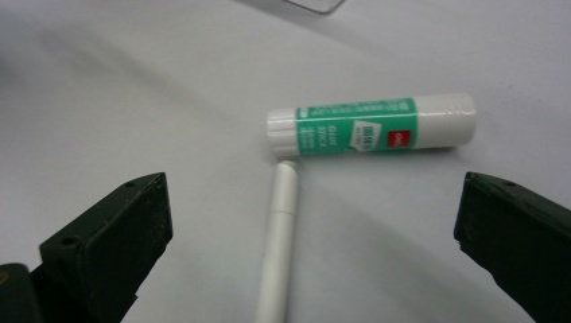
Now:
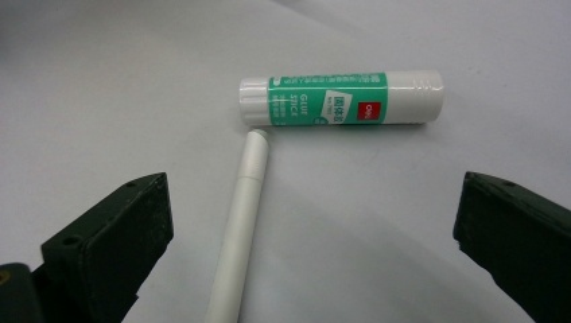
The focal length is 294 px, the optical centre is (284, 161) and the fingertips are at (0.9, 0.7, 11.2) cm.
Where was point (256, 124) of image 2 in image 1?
[285, 155]
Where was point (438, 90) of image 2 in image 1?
[469, 115]
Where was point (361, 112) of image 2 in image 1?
[391, 140]
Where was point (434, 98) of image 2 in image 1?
[466, 123]
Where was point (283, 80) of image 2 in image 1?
[310, 111]
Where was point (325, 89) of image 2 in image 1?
[353, 119]
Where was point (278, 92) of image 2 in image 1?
[305, 124]
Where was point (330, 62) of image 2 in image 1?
[356, 86]
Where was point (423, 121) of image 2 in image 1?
[455, 145]
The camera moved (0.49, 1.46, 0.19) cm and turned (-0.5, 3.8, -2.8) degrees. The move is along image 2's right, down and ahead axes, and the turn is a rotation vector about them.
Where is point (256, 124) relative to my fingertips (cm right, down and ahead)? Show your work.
Match in image 1: (285, 155)
Lens distortion: small
With the camera's turn undone = (285, 155) rotated by (0.5, -3.8, 2.8) degrees = (266, 152)
Parallax in y = 152 − 124 = 28 px
Pixels from centre = 152 − 161 = -9 px
Depth = (focal length × move down − pixels from centre × move ahead) ÷ parallax = (294 × 1.46 − (-9) × 0.19) ÷ 28 = (429.24 − (-1.71)) ÷ 28 = 430.95 ÷ 28 = 15.4 cm
Right of the camera = (x − centre x) × depth ÷ focal length = (256 − 284) × 15.4 ÷ 294 = -1.5 cm
Down from the camera = (y − centre y) × depth ÷ focal length = (124 − 161) × 15.4 ÷ 294 = -1.9 cm
From the fingertips = (right, down, depth) − fingertips = (-1.5, -1.9, 15.4) − (0.9, 0.7, 11.2) = (-2.4, -2.6, 4.2) cm
Would the fingertips close on that exact spot? no
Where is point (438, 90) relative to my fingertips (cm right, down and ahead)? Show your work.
Match in image 1: (469, 115)
Lens distortion: small
With the camera's turn undone = (469, 115) rotated by (0.5, -3.8, 2.8) degrees = (445, 122)
Parallax in y = 122 − 90 = 32 px
Pixels from centre = 122 − 161 = -39 px
Depth = (focal length × move down − pixels from centre × move ahead) ÷ parallax = (294 × 1.46 − (-39) × 0.19) ÷ 32 = (429.24 − (-7.41)) ÷ 32 = 436.65 ÷ 32 = 13.6 cm
Right of the camera = (x − centre x) × depth ÷ focal length = (438 − 284) × 13.6 ÷ 294 = 7.1 cm
Down from the camera = (y − centre y) × depth ÷ focal length = (90 − 161) × 13.6 ÷ 294 = -3.3 cm
From the fingertips = (right, down, depth) − fingertips = (7.1, -3.3, 13.6) − (0.9, 0.7, 11.2) = (6.2, -4.0, 2.4) cm
Would the fingertips close on that exact spot? no
